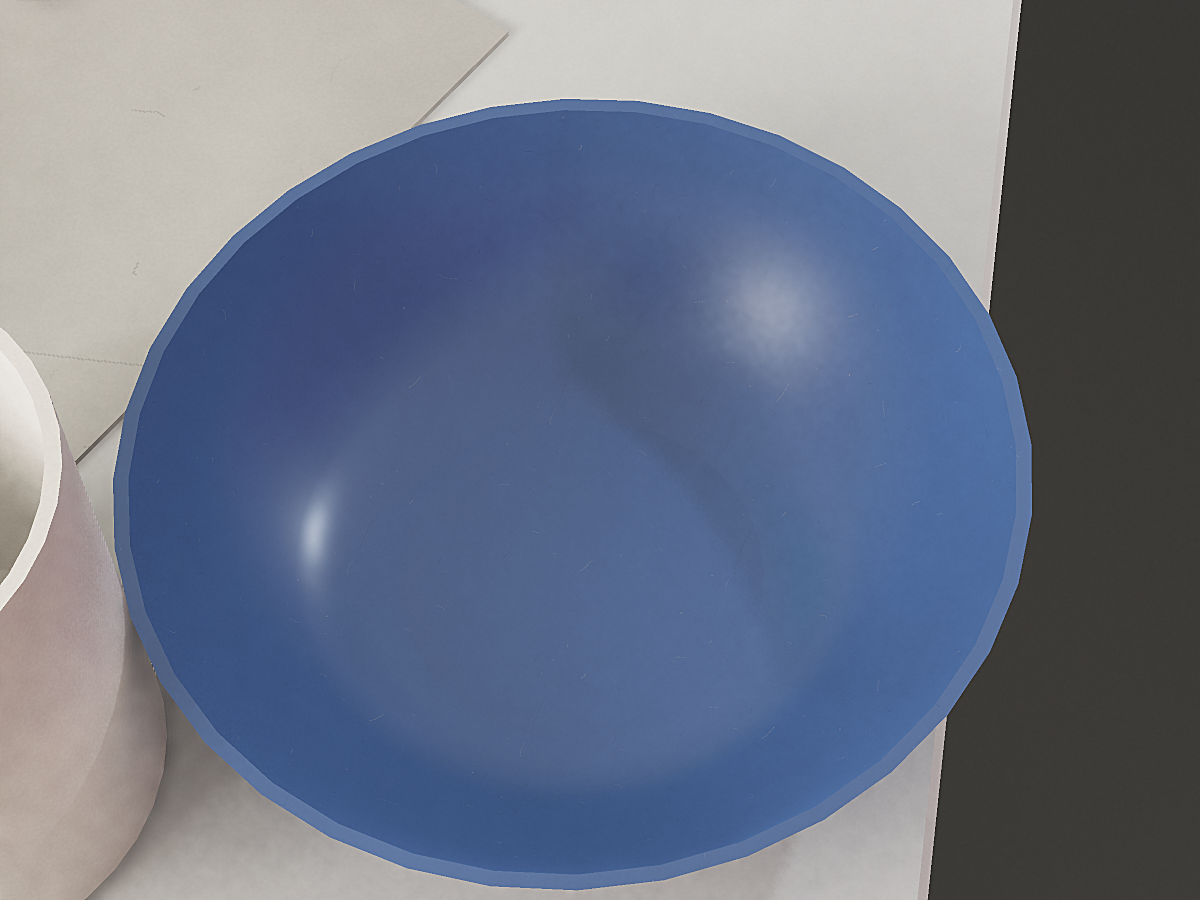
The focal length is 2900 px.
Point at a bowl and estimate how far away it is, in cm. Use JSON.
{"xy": [572, 494], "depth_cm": 61.0}
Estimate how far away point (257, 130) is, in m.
0.667
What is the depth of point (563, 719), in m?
0.583
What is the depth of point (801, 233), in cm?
60.5
